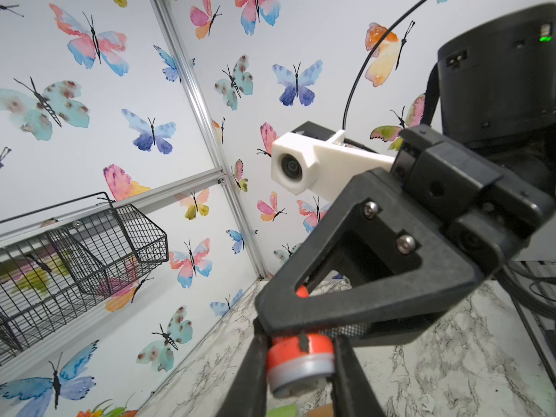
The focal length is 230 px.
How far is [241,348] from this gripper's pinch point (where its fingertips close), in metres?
0.55

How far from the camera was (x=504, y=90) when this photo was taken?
0.350 feet

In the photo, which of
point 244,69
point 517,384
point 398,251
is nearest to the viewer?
point 398,251

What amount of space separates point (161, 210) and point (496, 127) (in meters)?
0.67

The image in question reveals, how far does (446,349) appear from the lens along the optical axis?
15.33 inches

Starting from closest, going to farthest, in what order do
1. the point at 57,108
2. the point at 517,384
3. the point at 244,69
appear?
1. the point at 517,384
2. the point at 57,108
3. the point at 244,69

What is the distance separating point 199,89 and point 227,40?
0.17 meters

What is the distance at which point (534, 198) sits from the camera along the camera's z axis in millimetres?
70

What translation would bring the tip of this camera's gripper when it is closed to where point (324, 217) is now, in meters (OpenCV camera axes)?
(0.013, -0.048, 0.004)

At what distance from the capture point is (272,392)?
69 mm

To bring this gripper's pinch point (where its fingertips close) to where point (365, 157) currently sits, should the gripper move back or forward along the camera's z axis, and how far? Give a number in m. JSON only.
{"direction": "forward", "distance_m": 0.037}

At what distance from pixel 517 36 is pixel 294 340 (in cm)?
15.2

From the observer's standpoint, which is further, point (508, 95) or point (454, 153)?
point (508, 95)

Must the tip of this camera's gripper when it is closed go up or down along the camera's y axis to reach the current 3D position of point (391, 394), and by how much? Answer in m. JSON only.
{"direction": "down", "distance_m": 0.227}

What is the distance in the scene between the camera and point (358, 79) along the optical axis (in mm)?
543

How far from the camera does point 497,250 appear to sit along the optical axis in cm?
7.1

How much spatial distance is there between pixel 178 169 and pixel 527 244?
2.384 feet

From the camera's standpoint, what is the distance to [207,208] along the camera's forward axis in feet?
2.50

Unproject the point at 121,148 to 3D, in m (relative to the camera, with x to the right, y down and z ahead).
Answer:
(-0.363, -0.130, 0.577)

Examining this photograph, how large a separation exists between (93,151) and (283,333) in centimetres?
62.3

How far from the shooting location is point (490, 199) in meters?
0.08

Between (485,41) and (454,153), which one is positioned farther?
(485,41)

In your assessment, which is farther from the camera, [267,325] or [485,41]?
[485,41]

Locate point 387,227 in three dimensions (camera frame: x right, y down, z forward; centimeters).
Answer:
(4.5, 0.7, 9.2)

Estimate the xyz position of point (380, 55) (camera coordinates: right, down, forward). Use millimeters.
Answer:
(230, -320, 510)

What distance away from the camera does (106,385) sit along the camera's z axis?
19.66 inches

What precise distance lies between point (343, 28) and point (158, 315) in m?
0.78
